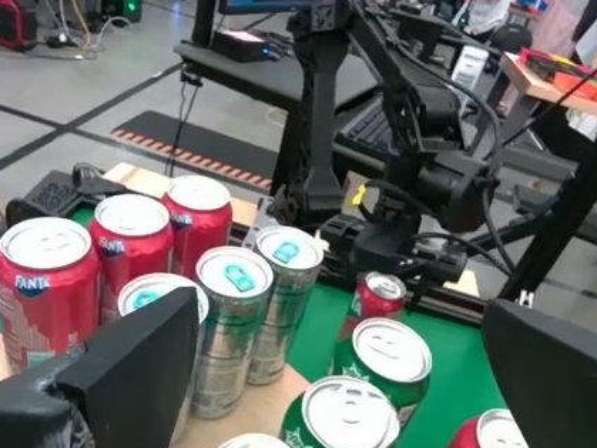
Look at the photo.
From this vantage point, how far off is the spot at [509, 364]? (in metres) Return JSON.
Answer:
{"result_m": 0.094}
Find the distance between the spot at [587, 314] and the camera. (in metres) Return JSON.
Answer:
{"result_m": 2.456}
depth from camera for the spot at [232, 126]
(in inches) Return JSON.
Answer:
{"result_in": 132.1}
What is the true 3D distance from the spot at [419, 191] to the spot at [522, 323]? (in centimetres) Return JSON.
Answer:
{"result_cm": 41.5}
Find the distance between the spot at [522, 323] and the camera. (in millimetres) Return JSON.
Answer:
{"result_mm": 89}
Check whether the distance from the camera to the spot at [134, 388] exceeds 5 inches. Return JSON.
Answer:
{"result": false}
